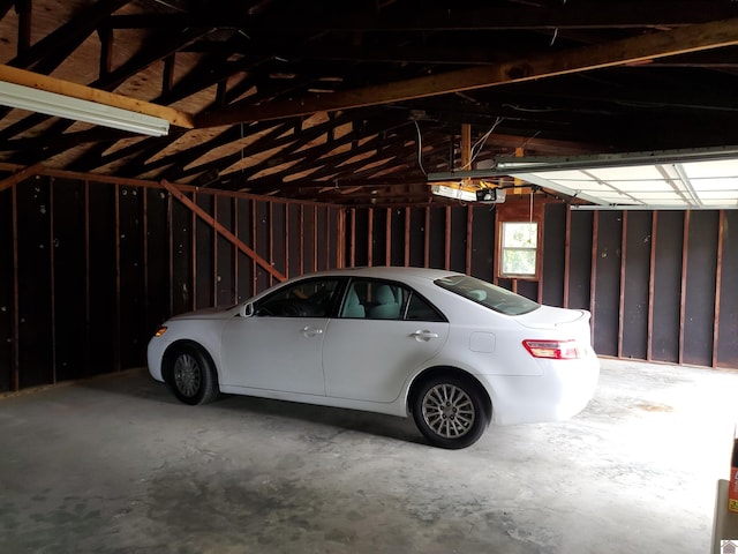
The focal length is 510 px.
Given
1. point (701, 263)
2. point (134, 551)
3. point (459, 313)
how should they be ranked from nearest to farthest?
point (134, 551) < point (459, 313) < point (701, 263)

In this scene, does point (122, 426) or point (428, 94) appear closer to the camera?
point (428, 94)

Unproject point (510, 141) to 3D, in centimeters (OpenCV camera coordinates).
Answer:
(183, -175, 659)

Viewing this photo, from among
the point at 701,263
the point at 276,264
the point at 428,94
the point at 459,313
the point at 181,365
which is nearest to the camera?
the point at 428,94

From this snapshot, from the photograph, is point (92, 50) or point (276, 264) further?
point (276, 264)

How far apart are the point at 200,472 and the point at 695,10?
13.1 feet

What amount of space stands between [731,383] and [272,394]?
5.84 metres

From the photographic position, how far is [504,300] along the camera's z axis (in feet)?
14.4

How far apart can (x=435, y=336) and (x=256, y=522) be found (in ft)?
6.07

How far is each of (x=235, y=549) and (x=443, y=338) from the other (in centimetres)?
207

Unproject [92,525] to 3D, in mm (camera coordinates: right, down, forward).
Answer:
(-1563, 1406, 2885)

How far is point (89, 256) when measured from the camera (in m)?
6.22

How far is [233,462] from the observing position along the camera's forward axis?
12.4ft

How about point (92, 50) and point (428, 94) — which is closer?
point (428, 94)

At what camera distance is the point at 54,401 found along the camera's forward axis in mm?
5355

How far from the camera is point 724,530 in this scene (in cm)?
131

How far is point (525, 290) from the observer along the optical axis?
359 inches

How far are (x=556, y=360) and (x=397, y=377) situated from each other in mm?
1225

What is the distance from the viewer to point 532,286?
903cm

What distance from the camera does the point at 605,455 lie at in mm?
4004

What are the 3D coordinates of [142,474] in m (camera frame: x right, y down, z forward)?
(-1.58, 1.38, 3.55)

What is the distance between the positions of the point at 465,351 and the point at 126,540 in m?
2.50

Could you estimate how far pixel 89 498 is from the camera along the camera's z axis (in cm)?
321
